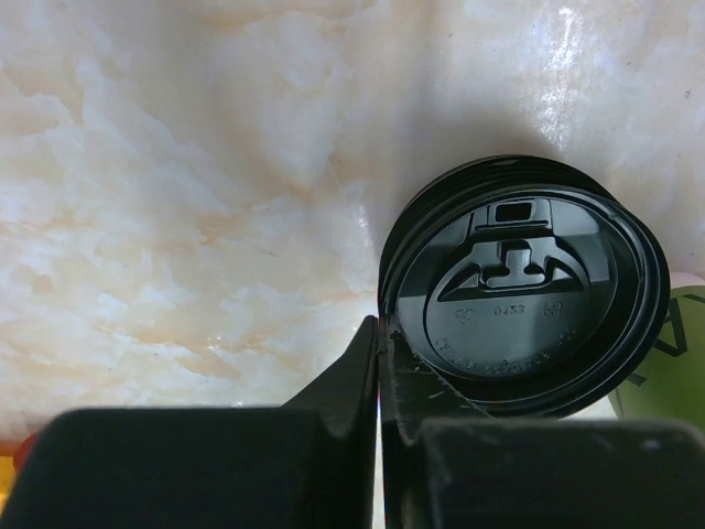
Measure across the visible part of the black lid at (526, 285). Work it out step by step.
Actual size ≈ 9.9 cm
Edges: (422, 193), (626, 375)
Size in the image = √((626 - 422)² + (375 - 193)²) = 273 px
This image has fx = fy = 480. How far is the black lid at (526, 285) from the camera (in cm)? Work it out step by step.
Depth = focal length × actual size / size in the image = 480 × 9.9 / 273 = 17.4 cm
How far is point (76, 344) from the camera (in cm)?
20.5
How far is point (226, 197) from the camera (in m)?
0.173
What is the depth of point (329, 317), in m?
0.208
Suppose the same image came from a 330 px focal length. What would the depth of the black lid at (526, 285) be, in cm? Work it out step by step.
Depth = focal length × actual size / size in the image = 330 × 9.9 / 273 = 12.0 cm
